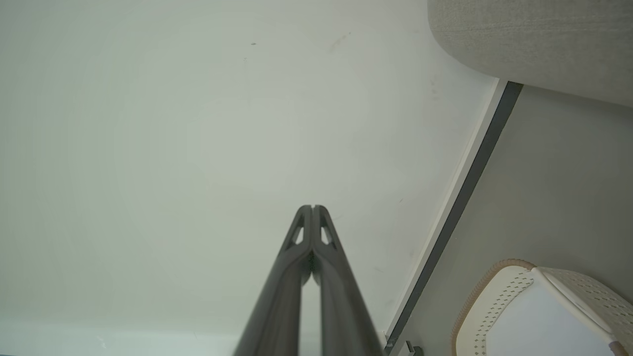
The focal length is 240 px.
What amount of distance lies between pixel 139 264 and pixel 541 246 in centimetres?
101.9

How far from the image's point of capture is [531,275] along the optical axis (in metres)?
0.364

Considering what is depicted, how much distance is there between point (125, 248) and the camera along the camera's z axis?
692mm

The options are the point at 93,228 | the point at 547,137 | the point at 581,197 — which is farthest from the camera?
the point at 93,228

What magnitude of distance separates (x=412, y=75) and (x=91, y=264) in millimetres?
1047

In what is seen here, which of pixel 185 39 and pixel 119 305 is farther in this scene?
pixel 119 305

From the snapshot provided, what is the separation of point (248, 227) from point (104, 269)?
50.7 centimetres

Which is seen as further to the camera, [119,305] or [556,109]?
[119,305]

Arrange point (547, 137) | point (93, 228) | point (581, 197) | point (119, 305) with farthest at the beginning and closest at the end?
1. point (119, 305)
2. point (93, 228)
3. point (547, 137)
4. point (581, 197)

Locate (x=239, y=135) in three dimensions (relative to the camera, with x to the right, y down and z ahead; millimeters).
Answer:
(-169, -98, 540)

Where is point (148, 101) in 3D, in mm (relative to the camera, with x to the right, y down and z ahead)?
(-351, -165, 498)

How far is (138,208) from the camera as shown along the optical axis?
0.628 m

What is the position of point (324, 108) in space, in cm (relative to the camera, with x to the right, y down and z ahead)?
(2.2, -15.2, 51.5)

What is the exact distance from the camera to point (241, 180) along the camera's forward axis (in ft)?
1.954

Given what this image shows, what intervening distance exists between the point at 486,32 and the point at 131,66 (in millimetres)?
591

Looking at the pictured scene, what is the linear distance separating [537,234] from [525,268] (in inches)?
6.57

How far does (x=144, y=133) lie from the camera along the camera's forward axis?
0.531 meters

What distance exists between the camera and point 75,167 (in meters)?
0.563

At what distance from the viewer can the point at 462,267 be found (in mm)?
640

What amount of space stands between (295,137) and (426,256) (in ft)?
1.765

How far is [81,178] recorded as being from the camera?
579 mm

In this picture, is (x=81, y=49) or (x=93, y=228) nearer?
(x=81, y=49)

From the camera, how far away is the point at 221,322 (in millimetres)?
874
